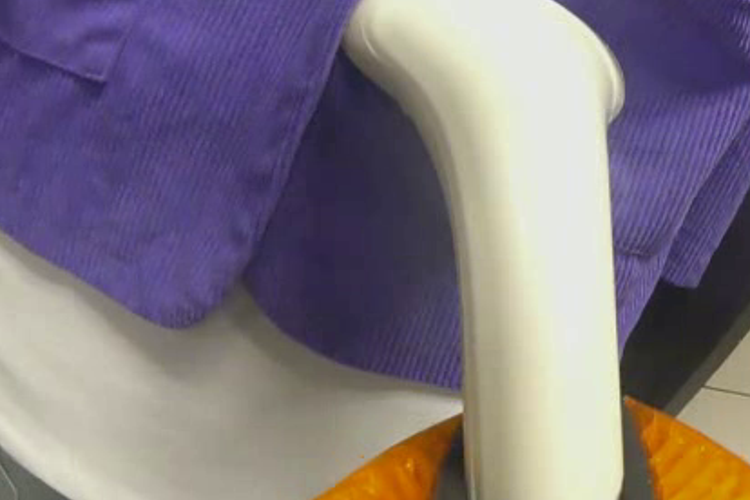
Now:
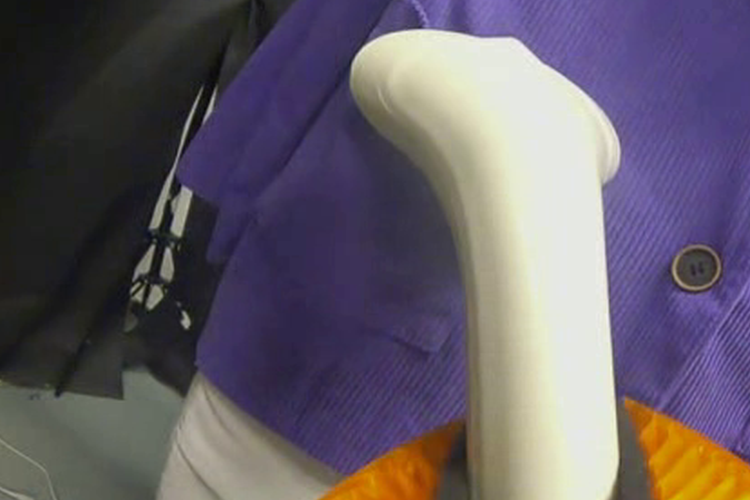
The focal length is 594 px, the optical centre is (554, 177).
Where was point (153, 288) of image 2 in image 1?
hidden
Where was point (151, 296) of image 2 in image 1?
hidden
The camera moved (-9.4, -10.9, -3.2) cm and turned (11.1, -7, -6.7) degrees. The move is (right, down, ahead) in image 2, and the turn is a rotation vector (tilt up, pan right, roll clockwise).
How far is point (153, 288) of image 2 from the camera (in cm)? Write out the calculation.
In image 1: hidden, so can't triangulate
Depth: about 105.7 cm
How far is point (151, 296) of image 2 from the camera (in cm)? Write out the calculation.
In image 1: hidden, so can't triangulate
Depth: about 106.5 cm
